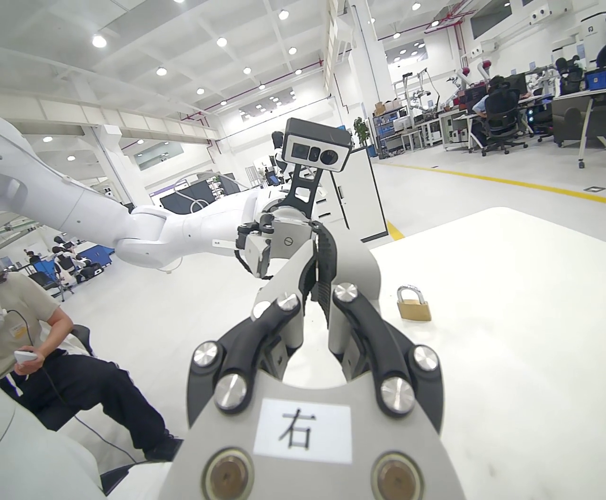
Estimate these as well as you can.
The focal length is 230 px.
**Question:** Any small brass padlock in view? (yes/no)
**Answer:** Yes

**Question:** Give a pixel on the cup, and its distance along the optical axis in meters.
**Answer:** The camera can't see the cup from here.

